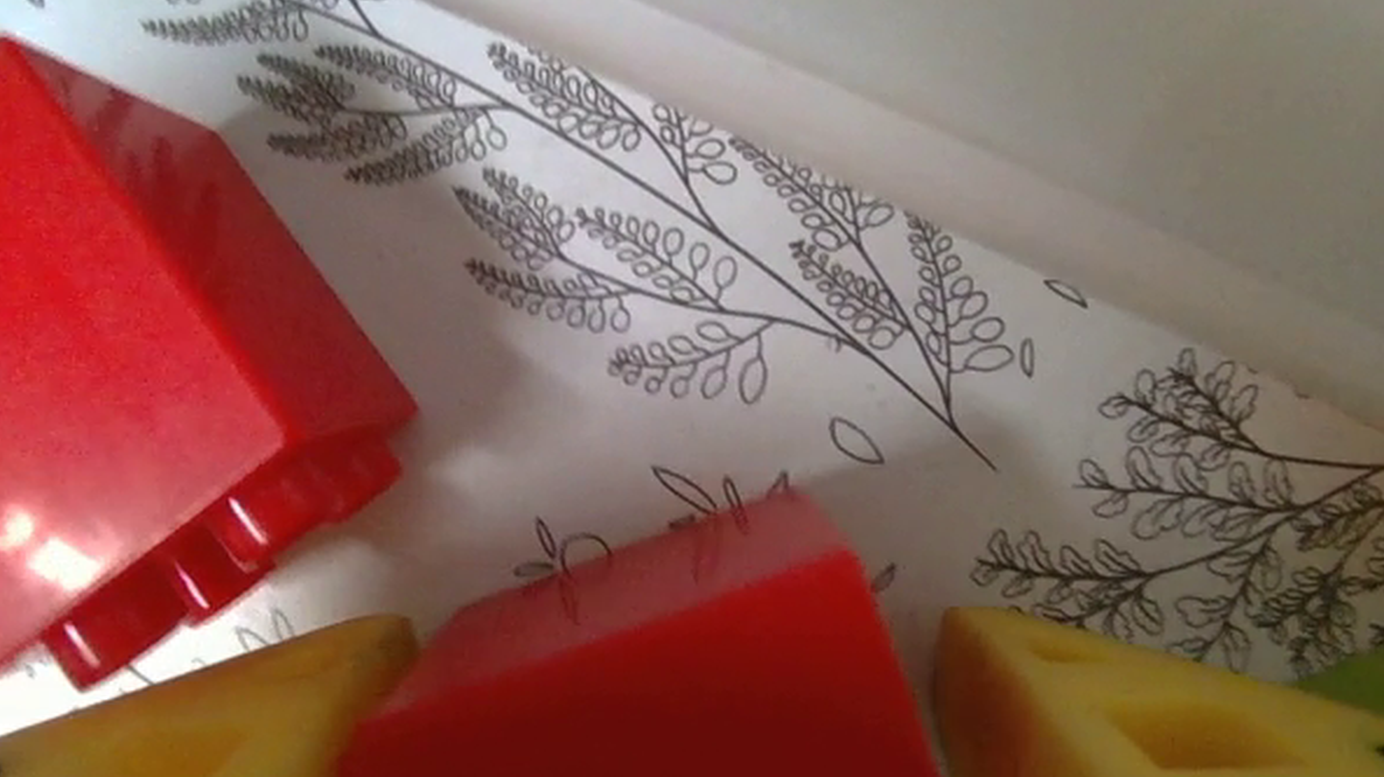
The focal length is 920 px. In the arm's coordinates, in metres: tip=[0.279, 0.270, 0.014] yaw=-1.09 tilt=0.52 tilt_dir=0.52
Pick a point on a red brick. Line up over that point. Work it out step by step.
Red brick: at (614, 740)
Going straight down, the gripper lands at: (679, 654)
Offset right in the image ≈ -0.004 m
Offset up in the image ≈ 0.002 m
Image right, in the arm's axes = (cos(yaw), sin(yaw)) = (cos(-1.09), sin(-1.09)) = (0.462, -0.887)
Image up, in the arm's axes = (-sin(yaw), cos(yaw)) = (0.887, 0.462)
Move = offset right × image right + offset up × image up = -0.004 × (0.462, -0.887) + 0.002 × (0.887, 0.462) = (0.000, 0.004) m
Target = tip + move = (0.279, 0.270) + (0.000, 0.004) = (0.279, 0.274) m
Length of the move = √(0.000² + 0.004²) = 0.004 m
Lined up to begin with (within 0.02 m)? 0.004 < 0.02, so yes
